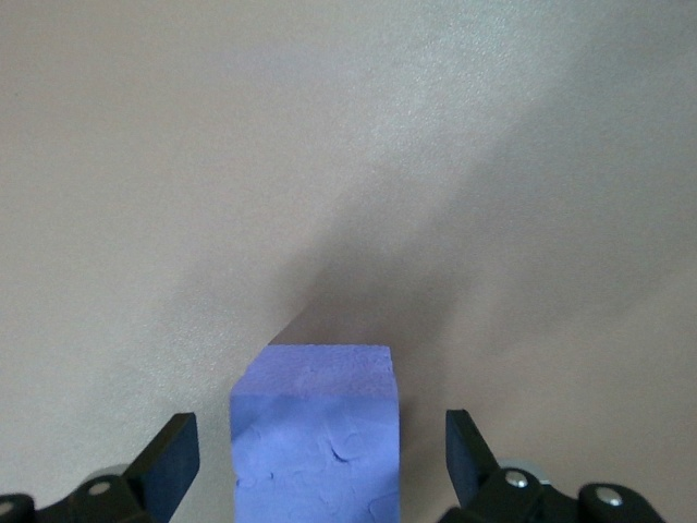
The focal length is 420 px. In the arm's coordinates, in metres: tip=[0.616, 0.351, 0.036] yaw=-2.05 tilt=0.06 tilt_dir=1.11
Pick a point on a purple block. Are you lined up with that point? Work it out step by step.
Purple block: at (315, 442)
Where the gripper would land: (323, 416)
Gap right in the image ≈ -0.001 m
Gap up in the image ≈ -0.003 m
Image right, in the arm's axes = (cos(yaw), sin(yaw)) = (cos(-2.05), sin(-2.05)) = (-0.461, -0.887)
Image up, in the arm's axes = (-sin(yaw), cos(yaw)) = (0.887, -0.461)
Move = gap right · image right + gap up · image up = -0.001 · (-0.461, -0.887) + (-0.003) · (0.887, -0.461) = (-0.002, 0.002) m
Target = tip + move = (0.616, 0.351) + (-0.002, 0.002) = (0.614, 0.353) m
Distance to move = √((-0.002)² + 0.002²) = 0.003 m
Lined up (within 0.02 m)? 0.003 < 0.02, so yes
